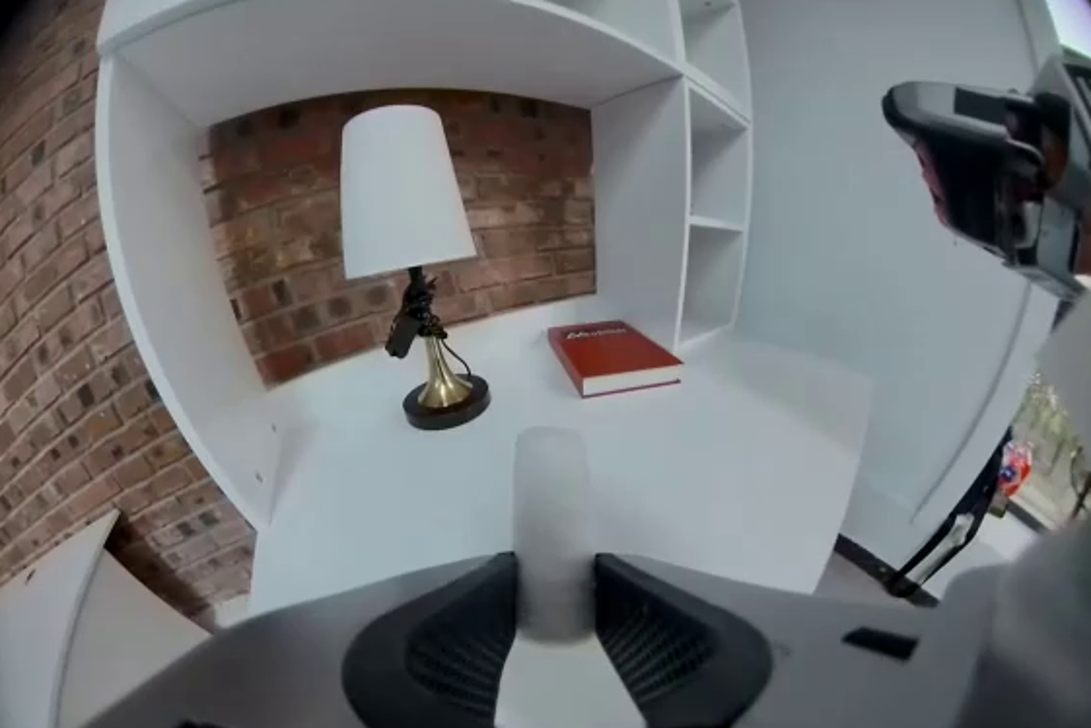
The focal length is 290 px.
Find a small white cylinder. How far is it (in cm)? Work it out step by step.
Position in the image: (549, 460)
Endpoints: (513, 535), (589, 533)
Apparent size = √((589 − 513)² + (535 − 533)²) = 76 px
Actual size ≈ 3.0 cm
Distance = focal length × actual size / apparent size = 290 × 3.0 / 76 = 11.4 cm
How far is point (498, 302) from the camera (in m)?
0.633
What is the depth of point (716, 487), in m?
0.275
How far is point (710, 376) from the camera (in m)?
0.477
